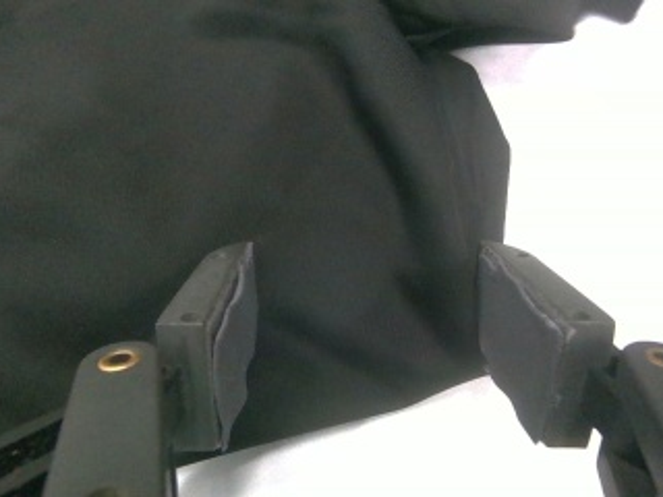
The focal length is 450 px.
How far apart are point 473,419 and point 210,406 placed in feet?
0.254

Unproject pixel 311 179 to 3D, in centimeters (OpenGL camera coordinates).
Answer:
(-0.5, 1.7, -11.3)

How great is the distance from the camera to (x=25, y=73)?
4.75 inches

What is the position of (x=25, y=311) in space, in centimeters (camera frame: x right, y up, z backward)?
(-6.1, -1.3, -8.8)

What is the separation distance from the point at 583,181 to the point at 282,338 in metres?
0.129

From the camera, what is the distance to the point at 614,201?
161mm

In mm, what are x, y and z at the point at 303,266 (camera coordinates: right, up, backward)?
(-6, -4, -101)

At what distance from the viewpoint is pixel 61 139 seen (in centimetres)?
10.6

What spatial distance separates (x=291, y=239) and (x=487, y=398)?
0.061 m

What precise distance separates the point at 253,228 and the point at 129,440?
2.36 inches

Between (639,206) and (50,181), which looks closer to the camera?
(50,181)

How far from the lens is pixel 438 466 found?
0.111 m

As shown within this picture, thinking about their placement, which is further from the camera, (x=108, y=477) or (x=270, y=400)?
(x=270, y=400)

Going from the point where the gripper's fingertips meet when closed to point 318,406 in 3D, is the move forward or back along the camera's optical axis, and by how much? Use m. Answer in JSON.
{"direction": "back", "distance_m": 0.019}

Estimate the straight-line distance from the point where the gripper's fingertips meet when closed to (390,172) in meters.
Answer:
0.030

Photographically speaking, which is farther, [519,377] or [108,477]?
[519,377]

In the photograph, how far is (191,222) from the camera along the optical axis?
0.101 meters

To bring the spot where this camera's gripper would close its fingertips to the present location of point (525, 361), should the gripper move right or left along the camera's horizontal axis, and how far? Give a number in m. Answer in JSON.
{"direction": "right", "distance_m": 0.026}

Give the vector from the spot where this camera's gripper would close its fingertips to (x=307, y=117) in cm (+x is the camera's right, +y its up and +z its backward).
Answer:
(-1.3, 4.3, -0.7)

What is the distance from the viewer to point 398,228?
0.112m

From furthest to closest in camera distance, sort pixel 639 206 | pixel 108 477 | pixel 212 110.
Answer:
pixel 639 206 > pixel 212 110 > pixel 108 477

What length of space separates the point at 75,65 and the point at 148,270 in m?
0.069

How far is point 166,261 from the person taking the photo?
3.80 inches

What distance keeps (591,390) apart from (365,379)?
0.044 meters

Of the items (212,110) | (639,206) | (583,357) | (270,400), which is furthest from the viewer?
(639,206)

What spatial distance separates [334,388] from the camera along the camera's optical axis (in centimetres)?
9.6

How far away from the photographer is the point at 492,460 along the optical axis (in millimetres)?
114
